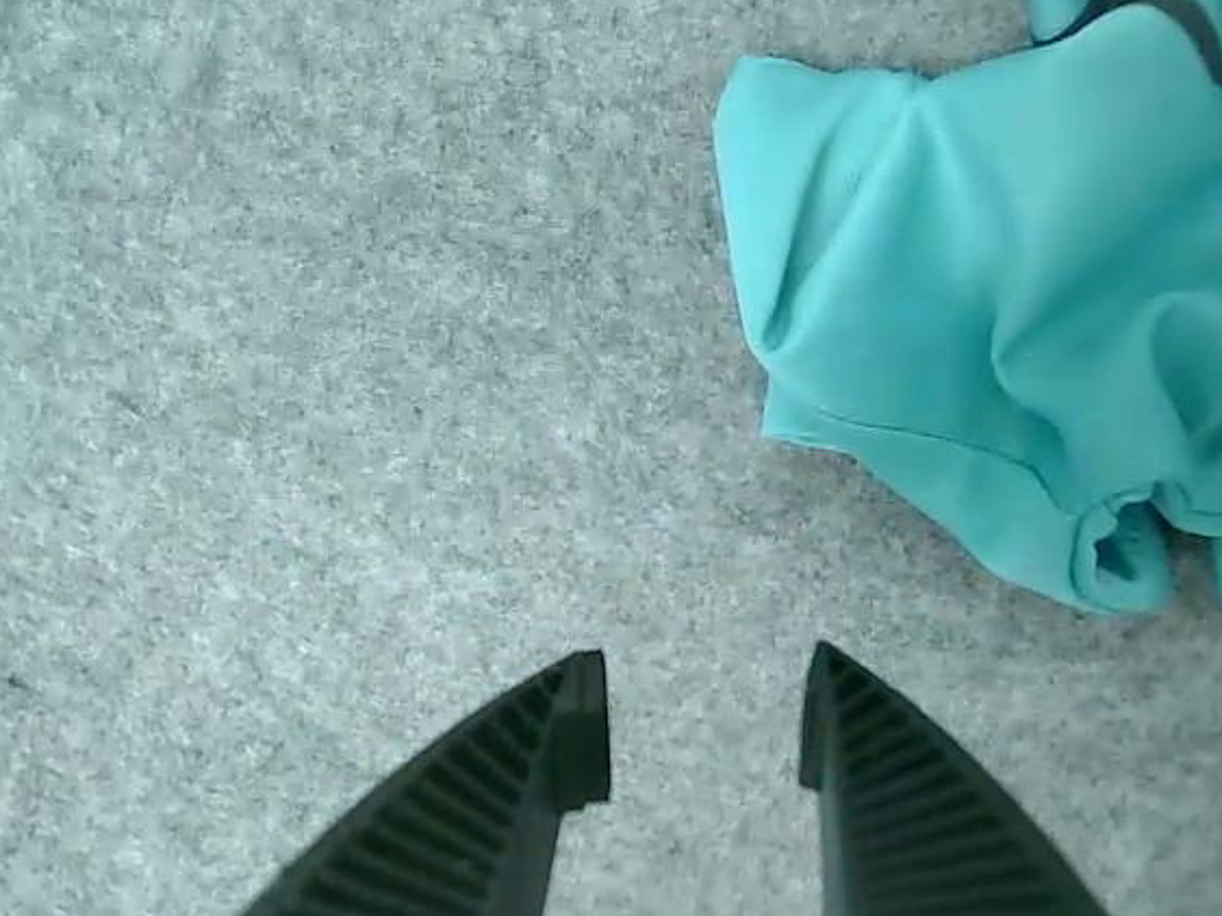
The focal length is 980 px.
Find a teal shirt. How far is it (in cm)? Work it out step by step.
Pixel: (1051, 281)
Edge pixels: (1039, 48), (1039, 591)
Apparent size = 591 − 48 = 543 px
True size ≈ 10.0 cm
Depth = focal length × true size ÷ apparent size = 980 × 10.0 ÷ 543 = 18.0 cm
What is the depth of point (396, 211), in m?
0.228
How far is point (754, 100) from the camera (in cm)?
19.0
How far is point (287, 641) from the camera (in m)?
0.245
